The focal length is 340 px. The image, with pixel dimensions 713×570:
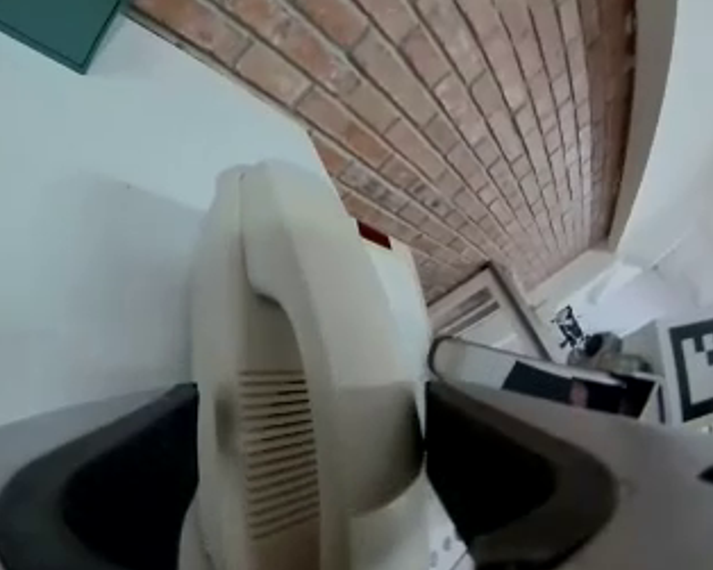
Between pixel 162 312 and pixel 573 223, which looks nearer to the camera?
pixel 162 312

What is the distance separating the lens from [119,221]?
0.567 feet

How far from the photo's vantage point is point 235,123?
0.338 metres

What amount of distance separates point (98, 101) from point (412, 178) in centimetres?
65.7

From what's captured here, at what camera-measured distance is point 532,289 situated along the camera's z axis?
2549 millimetres

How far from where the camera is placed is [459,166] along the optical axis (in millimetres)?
794

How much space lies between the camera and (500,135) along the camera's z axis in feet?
2.458

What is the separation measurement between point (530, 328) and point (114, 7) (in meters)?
1.578

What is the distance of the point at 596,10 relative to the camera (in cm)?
50.4

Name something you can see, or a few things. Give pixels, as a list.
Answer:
- handset (359, 375)

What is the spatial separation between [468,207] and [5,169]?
1.032 m

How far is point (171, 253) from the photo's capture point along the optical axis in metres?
0.197

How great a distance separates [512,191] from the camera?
102.6cm

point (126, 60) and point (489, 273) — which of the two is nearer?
point (126, 60)

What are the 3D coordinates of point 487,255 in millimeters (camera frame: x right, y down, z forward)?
(559, -115, 1441)

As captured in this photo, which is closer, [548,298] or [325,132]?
[325,132]

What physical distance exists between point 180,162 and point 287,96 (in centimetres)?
27.8

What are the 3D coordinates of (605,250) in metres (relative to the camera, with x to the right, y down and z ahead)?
(1.854, -0.187, 2.307)
